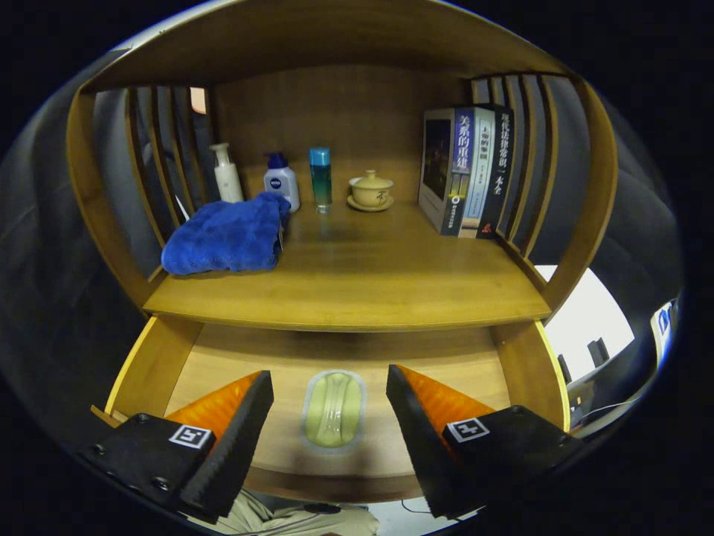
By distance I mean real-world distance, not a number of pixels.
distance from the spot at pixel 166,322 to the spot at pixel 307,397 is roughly 0.24 m
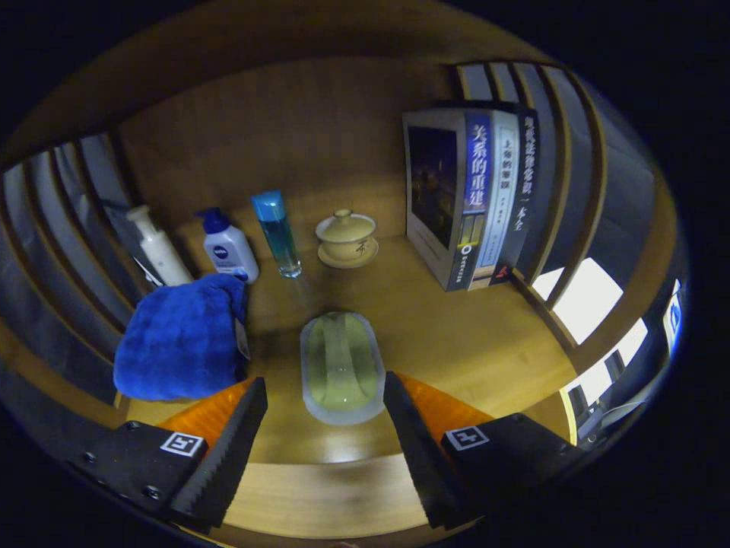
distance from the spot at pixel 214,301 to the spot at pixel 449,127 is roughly 0.33 m
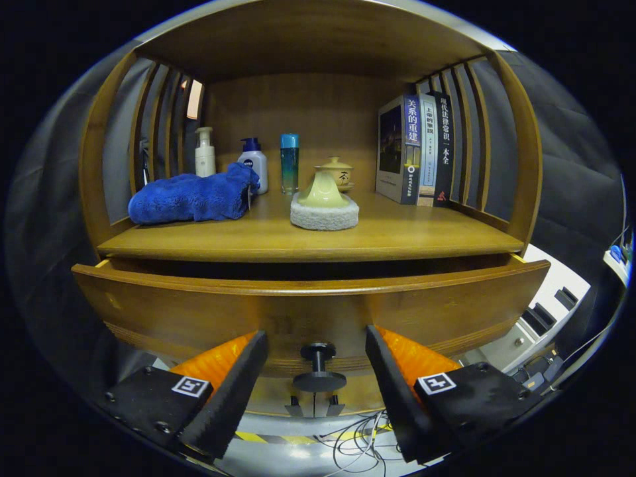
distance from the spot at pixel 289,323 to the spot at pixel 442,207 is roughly 0.38 m
